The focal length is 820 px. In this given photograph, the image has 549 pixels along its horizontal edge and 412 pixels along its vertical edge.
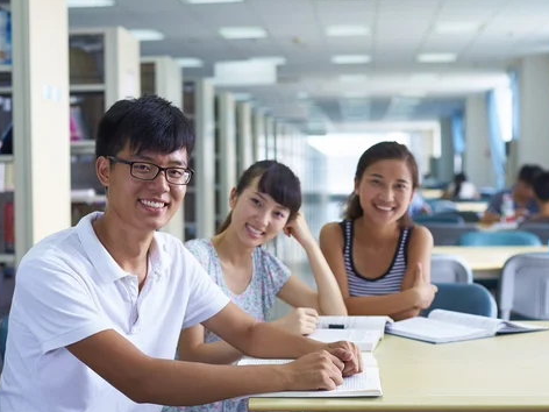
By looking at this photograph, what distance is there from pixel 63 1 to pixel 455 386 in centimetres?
323

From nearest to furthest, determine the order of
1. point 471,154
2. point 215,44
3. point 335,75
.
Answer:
point 215,44
point 335,75
point 471,154

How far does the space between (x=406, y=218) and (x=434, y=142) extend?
28.8m

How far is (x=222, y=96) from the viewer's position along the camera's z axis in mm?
10162

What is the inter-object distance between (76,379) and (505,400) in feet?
2.49

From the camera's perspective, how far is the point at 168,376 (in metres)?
1.41

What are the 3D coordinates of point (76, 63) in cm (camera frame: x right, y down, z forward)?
(-128, -92, 527)

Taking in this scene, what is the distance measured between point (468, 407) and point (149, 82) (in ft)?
18.8

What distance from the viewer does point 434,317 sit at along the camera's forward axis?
7.55ft

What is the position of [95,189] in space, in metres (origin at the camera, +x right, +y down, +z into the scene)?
(-1.19, -0.11, 5.46)

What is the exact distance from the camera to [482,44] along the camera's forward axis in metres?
11.0

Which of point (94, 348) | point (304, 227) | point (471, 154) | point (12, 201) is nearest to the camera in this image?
point (94, 348)

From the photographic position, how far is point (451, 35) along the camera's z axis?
10266 millimetres

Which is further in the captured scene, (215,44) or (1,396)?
(215,44)

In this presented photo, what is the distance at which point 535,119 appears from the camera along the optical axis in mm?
11852

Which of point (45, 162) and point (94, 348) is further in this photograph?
point (45, 162)

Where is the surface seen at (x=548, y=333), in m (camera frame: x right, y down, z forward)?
(0.70, 0.33, 2.12)

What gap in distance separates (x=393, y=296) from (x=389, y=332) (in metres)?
0.33

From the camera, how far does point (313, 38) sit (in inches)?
408

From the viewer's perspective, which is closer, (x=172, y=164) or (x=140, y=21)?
(x=172, y=164)

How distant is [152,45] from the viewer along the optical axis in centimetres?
1070

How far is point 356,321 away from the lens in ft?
7.18

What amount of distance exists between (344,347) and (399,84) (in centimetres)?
1454
